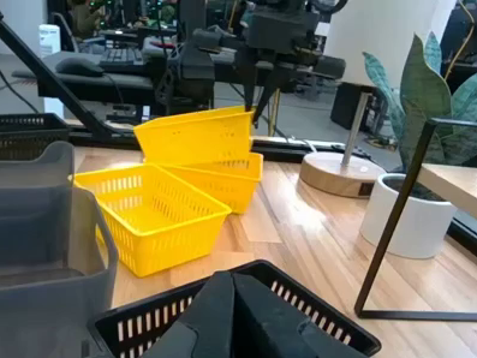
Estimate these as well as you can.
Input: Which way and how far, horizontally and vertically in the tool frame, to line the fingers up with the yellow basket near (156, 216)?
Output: Left: 6.3 cm / down: 11.6 cm
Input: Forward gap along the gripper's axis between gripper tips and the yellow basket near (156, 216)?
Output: About 36.4 cm
